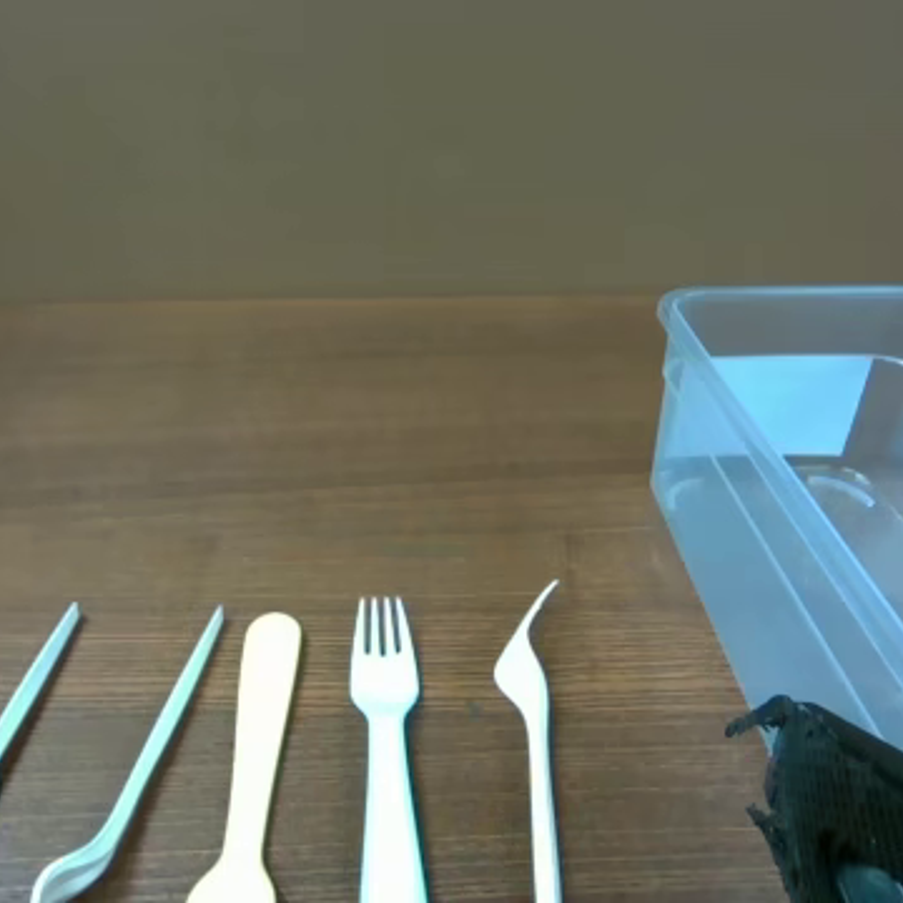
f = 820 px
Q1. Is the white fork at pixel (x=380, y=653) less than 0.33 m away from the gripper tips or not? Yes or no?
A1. Yes.

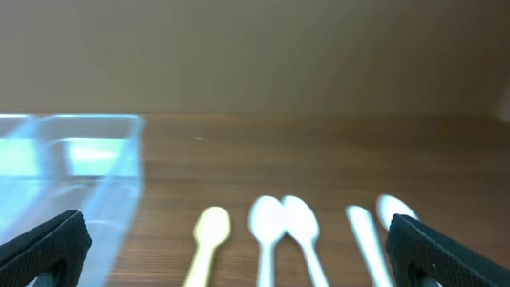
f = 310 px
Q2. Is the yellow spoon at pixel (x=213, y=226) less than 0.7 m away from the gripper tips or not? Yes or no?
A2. Yes.

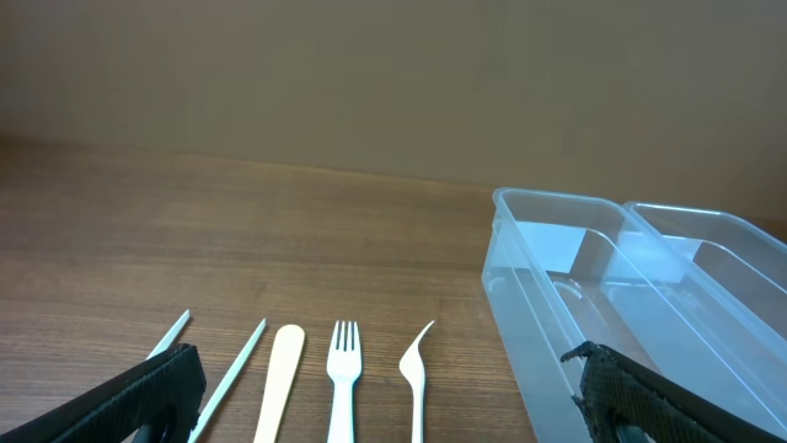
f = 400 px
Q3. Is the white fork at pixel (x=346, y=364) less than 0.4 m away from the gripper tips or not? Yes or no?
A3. Yes.

